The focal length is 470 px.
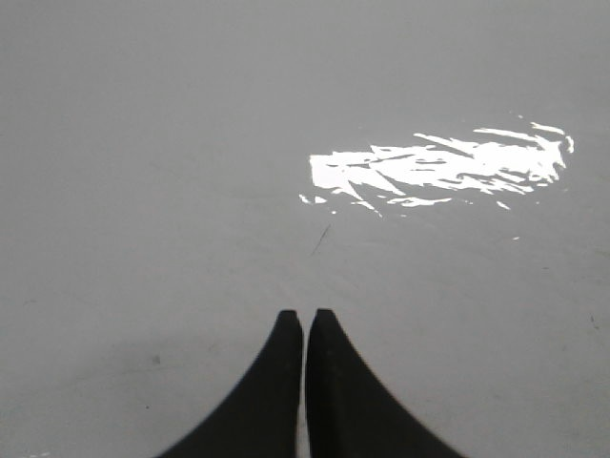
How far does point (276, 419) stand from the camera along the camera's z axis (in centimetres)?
7.0

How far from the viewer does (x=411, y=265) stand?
21.5cm

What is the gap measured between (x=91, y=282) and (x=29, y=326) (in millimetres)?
29

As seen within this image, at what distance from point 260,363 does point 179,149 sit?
169 mm

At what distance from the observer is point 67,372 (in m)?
0.191

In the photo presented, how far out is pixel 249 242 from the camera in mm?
217

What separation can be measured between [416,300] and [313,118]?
0.345ft

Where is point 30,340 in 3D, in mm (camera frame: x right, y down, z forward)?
(-113, 54, 195)

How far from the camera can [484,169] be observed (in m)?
0.237

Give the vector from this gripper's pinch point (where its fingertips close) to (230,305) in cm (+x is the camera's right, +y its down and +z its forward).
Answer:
(-3.2, 0.9, 8.8)

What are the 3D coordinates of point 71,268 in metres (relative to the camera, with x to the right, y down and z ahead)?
(-0.103, 0.026, 0.208)

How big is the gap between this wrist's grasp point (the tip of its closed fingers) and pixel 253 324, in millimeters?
89

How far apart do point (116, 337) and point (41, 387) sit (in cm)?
3.3

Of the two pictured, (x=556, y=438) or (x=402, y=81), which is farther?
(x=402, y=81)

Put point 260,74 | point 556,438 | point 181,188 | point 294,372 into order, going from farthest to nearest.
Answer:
1. point 260,74
2. point 181,188
3. point 556,438
4. point 294,372

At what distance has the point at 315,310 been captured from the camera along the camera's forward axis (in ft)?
0.672

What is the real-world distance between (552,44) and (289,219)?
7.15 inches

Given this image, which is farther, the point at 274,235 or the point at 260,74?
the point at 260,74

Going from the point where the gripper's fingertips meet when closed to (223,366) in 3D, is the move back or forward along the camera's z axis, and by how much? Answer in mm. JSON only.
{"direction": "forward", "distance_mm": 77}

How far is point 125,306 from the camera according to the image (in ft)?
0.663

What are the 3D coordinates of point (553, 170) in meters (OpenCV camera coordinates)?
(0.124, -0.020, 0.237)

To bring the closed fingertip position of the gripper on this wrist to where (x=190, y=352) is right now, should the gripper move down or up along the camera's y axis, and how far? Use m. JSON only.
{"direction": "down", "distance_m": 0.026}

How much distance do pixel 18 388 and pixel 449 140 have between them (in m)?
0.223

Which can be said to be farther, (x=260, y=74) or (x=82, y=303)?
(x=260, y=74)

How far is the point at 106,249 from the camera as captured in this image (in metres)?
0.213

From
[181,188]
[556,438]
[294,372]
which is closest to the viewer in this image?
[294,372]

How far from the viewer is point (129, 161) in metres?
0.231
